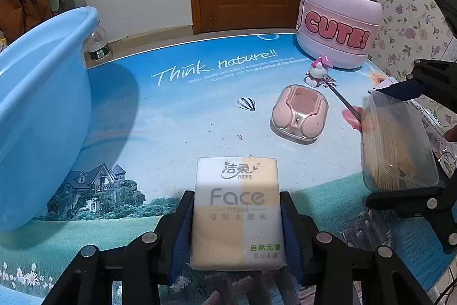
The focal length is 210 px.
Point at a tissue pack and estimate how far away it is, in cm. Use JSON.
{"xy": [236, 233], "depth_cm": 9.6}
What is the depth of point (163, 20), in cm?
128.2
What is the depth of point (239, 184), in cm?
11.1
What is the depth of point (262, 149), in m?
0.16
